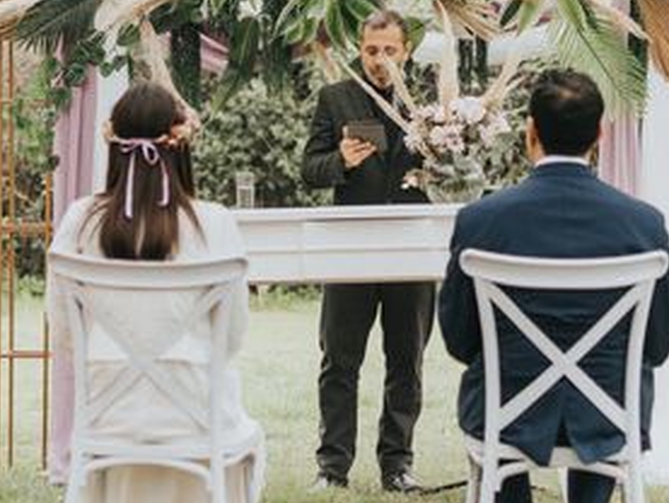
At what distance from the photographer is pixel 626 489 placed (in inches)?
145

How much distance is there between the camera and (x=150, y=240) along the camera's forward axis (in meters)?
3.94

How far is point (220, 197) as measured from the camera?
1324cm

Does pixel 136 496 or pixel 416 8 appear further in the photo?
pixel 416 8

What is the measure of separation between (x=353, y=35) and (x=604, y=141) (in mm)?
1279

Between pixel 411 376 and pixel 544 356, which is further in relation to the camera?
pixel 411 376

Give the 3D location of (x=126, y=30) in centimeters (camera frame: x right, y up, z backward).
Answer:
(-76, 81, -520)

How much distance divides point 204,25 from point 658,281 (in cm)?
227

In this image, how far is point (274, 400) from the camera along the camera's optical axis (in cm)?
817

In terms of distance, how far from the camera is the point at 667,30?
501 centimetres

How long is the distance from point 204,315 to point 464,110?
1328 millimetres

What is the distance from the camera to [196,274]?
361 cm

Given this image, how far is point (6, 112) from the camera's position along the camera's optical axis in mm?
5928

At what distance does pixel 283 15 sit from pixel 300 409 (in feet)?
11.0

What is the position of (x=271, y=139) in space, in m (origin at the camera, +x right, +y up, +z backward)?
(-0.58, 1.04, -13.07)

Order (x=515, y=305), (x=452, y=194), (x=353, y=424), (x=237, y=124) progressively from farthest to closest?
(x=237, y=124) > (x=353, y=424) > (x=452, y=194) > (x=515, y=305)

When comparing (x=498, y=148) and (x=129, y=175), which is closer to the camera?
(x=129, y=175)

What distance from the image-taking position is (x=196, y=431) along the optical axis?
12.4 feet

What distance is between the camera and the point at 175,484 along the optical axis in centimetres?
399

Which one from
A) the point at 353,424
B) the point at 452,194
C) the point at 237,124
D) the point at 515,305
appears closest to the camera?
the point at 515,305

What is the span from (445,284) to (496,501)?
0.70 meters

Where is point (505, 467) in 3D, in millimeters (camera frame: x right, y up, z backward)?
(444, -559, -3659)

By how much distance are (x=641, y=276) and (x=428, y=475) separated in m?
2.69
